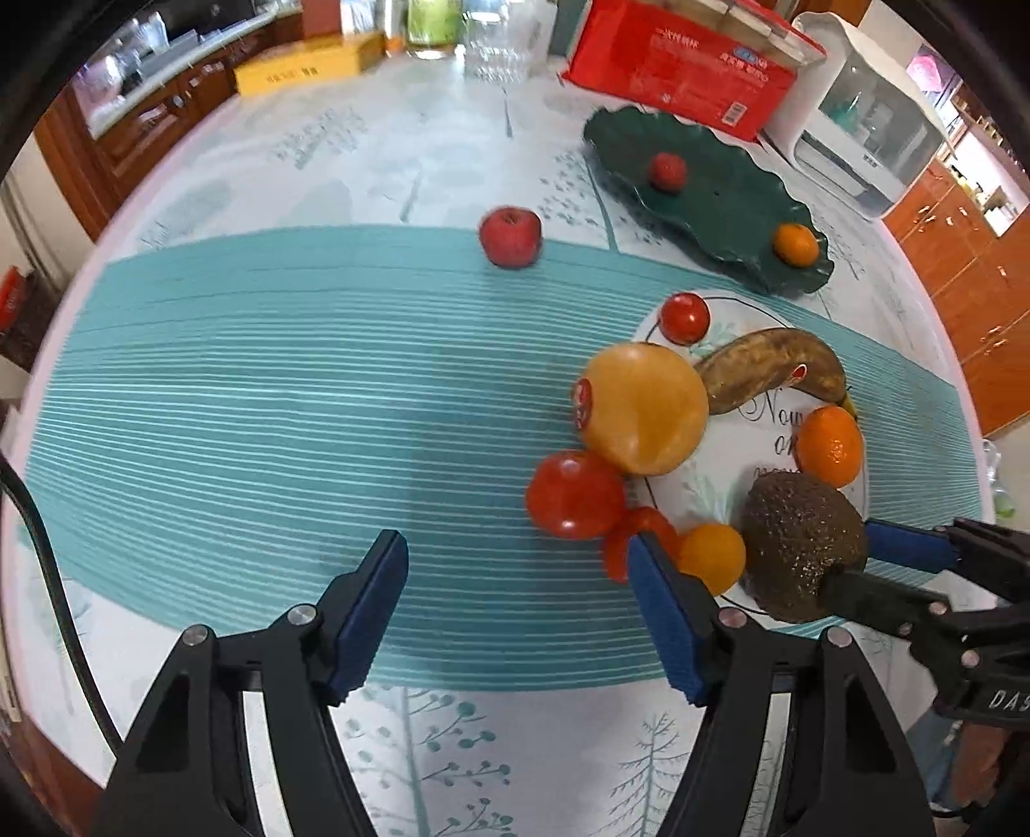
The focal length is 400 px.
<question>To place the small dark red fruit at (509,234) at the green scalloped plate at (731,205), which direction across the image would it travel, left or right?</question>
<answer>right</answer>
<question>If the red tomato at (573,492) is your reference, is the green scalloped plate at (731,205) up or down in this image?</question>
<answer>up</answer>
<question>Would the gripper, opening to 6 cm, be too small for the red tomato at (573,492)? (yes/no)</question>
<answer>no</answer>
